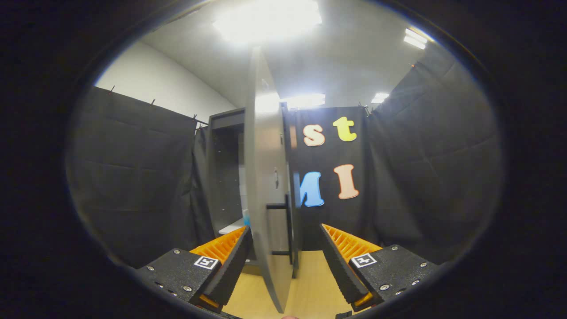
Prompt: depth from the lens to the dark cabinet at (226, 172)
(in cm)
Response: ~71.3 centimeters

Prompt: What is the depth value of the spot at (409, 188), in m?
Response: ~0.587 meters

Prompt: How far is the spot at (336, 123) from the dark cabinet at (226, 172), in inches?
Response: ~36.6 inches

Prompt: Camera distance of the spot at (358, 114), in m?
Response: ~1.067 meters

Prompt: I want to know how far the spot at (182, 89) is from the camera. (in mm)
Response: ~1384 millimeters

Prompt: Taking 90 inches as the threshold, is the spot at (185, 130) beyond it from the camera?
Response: no

